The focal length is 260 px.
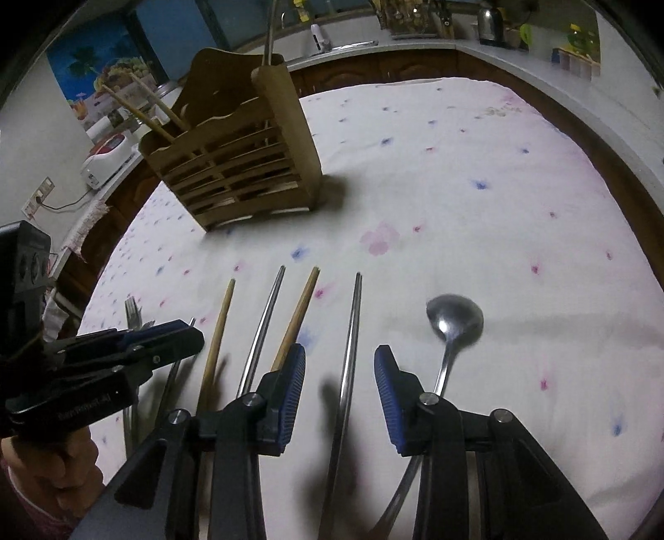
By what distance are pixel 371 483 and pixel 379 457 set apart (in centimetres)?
1.6

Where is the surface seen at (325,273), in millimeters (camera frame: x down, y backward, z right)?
(-8, -188, -7)

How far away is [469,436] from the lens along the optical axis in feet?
0.208

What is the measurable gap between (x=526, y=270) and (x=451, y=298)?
6.3 cm

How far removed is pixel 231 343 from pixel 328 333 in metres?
0.077

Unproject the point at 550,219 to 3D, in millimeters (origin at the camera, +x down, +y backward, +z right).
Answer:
(-54, -153, 180)

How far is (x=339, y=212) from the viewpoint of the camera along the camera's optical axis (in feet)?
0.721

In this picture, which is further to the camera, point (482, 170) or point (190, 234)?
point (190, 234)

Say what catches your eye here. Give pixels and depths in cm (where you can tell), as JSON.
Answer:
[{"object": "white appliance", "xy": [107, 157]}, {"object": "spoon", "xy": [455, 319], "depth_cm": 13.8}, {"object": "slatted wooden utensil holder", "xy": [241, 174], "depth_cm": 20.2}]

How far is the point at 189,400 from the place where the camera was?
160 millimetres

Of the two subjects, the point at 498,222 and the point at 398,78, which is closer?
the point at 498,222

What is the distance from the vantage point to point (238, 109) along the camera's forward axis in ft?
0.482

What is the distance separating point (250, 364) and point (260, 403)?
92mm

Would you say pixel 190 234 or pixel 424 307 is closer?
pixel 424 307

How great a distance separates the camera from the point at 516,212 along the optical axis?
0.167 m

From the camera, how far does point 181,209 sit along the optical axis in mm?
333

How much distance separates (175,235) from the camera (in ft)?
0.968

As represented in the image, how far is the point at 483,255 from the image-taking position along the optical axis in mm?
157
